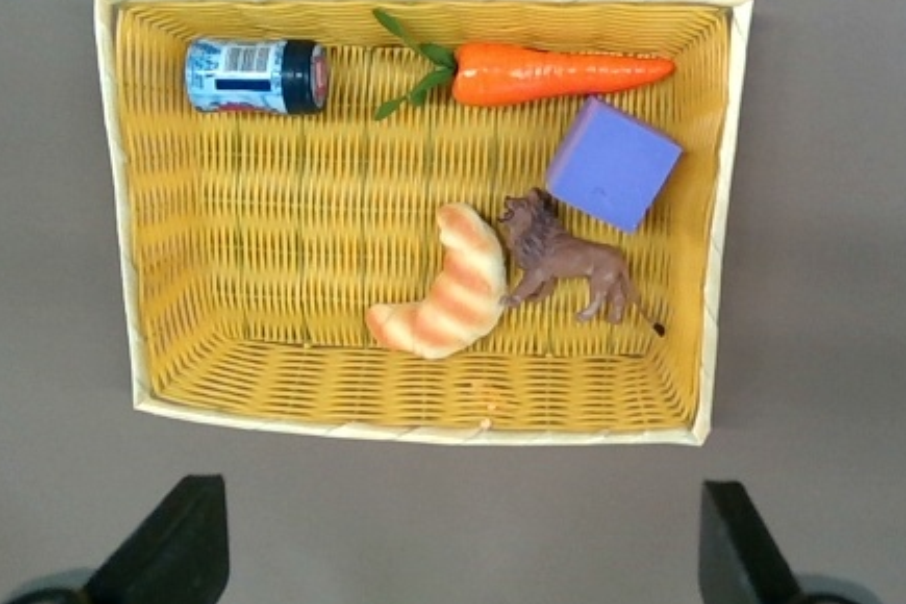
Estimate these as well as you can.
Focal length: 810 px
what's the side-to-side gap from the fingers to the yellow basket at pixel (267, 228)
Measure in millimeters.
168 mm to the left
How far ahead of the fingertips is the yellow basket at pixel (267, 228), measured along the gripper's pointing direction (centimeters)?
40.9 cm
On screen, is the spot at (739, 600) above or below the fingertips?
below
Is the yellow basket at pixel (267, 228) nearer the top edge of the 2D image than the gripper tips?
yes
